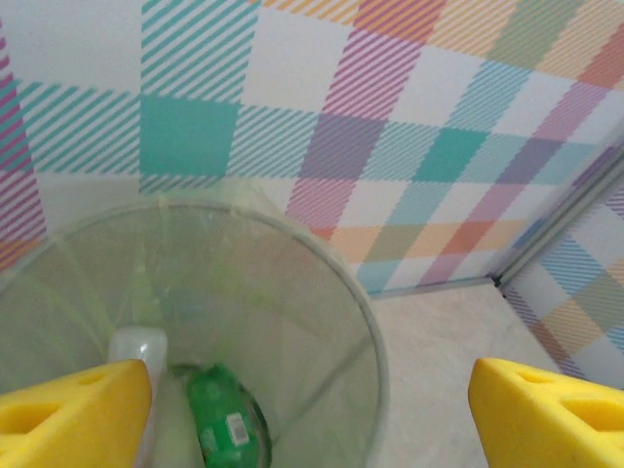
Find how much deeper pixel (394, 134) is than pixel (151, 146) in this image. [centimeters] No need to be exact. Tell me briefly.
The difference in camera distance, pixel (394, 134) minus pixel (151, 146), is 10 cm.

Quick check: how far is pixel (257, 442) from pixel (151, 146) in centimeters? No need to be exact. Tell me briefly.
Measured in 3D, the distance from pixel (257, 442) to pixel (151, 146) is 35 cm.

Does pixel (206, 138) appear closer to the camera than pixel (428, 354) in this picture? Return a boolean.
true

